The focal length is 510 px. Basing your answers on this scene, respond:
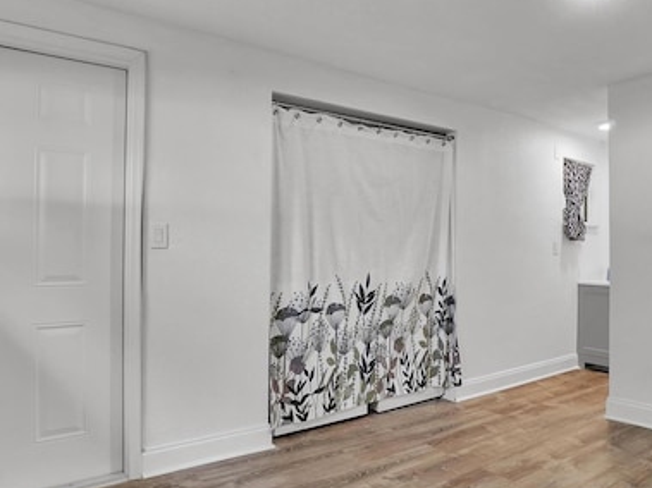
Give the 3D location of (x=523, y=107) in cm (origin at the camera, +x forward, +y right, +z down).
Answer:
(403, 161, -110)

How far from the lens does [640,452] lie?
2700mm

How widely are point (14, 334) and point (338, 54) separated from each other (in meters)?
2.23

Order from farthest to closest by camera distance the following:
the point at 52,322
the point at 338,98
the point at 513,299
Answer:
the point at 513,299, the point at 338,98, the point at 52,322

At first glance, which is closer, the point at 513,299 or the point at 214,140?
the point at 214,140

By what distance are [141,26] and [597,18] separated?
2284 millimetres

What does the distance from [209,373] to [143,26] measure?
1.82 m

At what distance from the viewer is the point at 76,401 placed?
2525mm

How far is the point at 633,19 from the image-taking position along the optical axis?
97.6 inches

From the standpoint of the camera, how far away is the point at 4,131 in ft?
7.94

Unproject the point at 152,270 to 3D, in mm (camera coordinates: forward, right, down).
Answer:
(2659, -867, 141)

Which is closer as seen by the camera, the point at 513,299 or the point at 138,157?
the point at 138,157

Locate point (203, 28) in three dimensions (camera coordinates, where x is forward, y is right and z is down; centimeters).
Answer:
(280, -63, -113)

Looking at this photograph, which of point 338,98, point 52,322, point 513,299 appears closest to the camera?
point 52,322

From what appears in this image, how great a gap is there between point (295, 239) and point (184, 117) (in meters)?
0.95

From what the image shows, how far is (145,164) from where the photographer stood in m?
2.67

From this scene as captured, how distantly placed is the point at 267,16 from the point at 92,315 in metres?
1.72

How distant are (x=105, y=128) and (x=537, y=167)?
3471 millimetres

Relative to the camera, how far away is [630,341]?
10.7 ft

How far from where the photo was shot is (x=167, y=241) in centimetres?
270

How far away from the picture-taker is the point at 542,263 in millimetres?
4452

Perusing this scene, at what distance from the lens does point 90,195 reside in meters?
2.59

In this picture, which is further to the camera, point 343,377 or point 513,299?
point 513,299
